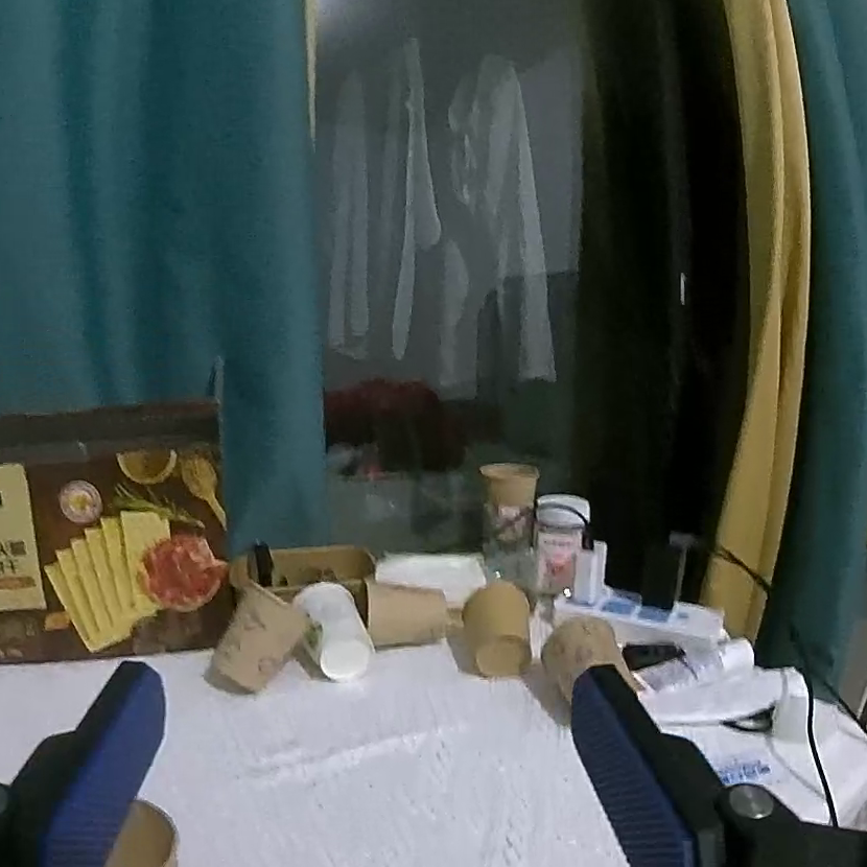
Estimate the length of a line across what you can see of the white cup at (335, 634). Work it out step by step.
Physical size ≈ 10.3 cm
Edges: (315, 584), (353, 678)
Size in pixels = √((353 − 315)² + (678 − 584)²) = 101 px
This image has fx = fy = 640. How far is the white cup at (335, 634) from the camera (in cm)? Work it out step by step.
Distance = focal length × physical size ÷ size in pixels = 640 × 10.3 ÷ 101 = 65.3 cm
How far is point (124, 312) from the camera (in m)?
0.69
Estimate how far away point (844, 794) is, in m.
0.36
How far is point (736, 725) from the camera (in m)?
0.47
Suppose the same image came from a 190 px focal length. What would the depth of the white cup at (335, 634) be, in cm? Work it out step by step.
Distance = focal length × physical size ÷ size in pixels = 190 × 10.3 ÷ 101 = 19.4 cm
